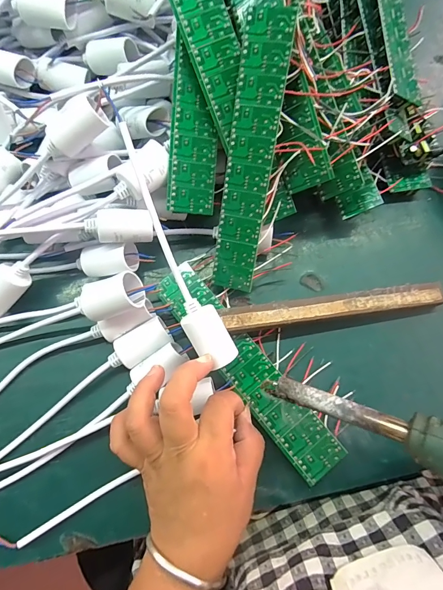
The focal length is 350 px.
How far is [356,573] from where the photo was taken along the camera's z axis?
0.193m

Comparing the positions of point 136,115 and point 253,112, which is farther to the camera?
point 136,115

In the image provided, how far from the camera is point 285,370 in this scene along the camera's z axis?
0.298m

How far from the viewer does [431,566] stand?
184 mm

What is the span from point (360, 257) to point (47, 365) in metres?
0.300

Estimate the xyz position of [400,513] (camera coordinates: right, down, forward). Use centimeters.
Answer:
(11.2, 13.7, 21.9)

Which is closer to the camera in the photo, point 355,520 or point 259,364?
point 355,520

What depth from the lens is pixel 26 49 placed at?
13.54 inches

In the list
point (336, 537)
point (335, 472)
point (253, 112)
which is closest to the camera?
point (336, 537)

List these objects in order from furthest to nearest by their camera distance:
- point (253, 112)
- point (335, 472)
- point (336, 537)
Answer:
point (335, 472) → point (253, 112) → point (336, 537)

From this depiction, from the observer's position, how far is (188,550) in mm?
220

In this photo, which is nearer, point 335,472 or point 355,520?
point 355,520

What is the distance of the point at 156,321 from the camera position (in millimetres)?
286

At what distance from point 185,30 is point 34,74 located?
163 mm

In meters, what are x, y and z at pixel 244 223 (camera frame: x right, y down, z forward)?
(0.019, -0.059, 0.284)

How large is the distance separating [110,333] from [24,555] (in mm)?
178

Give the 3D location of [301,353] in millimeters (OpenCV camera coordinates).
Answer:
(70, 51, 303)

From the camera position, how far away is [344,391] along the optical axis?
0.294m

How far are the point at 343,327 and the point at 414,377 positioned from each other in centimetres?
7.3

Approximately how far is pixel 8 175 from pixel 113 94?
12.1cm

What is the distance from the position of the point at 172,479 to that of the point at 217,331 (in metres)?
0.104

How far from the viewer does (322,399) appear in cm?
23.3

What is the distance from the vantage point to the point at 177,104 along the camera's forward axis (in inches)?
10.79
